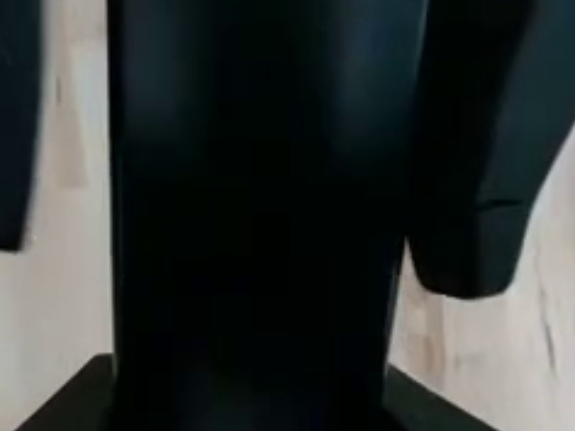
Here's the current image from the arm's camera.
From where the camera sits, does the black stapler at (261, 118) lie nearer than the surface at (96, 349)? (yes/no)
yes

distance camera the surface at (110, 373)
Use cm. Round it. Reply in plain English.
In camera coordinates, the surface at (110, 373) has a depth of 9 cm.

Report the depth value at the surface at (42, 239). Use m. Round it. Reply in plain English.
Along the camera's viewing axis, the surface at (42, 239) is 0.24 m out.

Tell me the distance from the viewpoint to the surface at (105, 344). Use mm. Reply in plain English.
The surface at (105, 344) lies at roughly 235 mm from the camera.

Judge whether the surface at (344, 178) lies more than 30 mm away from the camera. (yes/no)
yes

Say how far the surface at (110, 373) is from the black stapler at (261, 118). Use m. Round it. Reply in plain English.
In the real scene, the surface at (110, 373) and the black stapler at (261, 118) are separated by 0.04 m, point to point.

